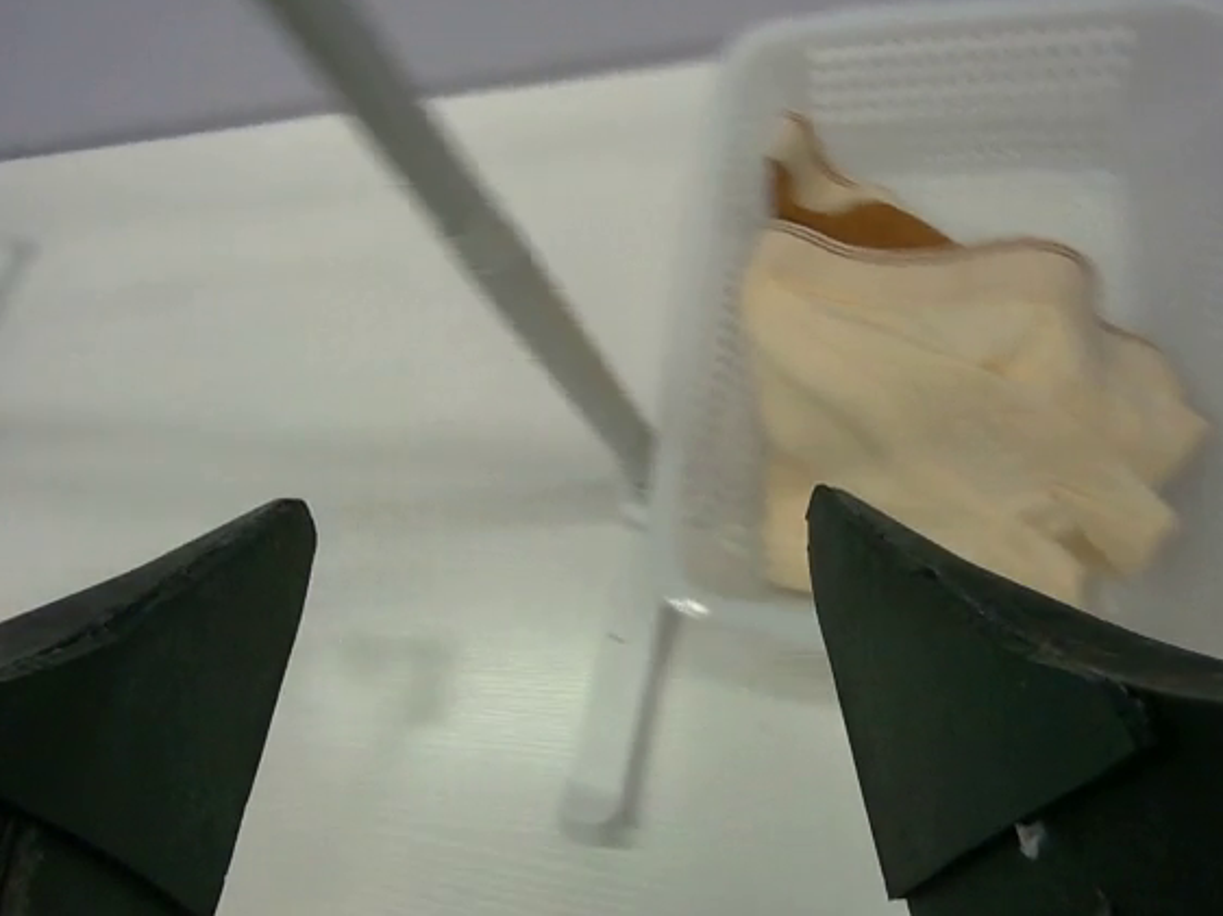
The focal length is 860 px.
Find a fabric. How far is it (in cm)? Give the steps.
Position in the image: (943, 381)
Edge pixels: (754, 359), (1173, 376)
Apparent size = sqrt((1173 - 754)**2 + (376 - 359)**2) = 419 px
True size ~ 18.6 cm
Depth = focal length * true size / apparent size = 860 * 18.6 / 419 = 38.2 cm
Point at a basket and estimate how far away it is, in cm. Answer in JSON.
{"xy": [1113, 109], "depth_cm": 47.5}
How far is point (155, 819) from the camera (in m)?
0.095
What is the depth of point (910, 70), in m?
0.487
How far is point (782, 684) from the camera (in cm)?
44.1
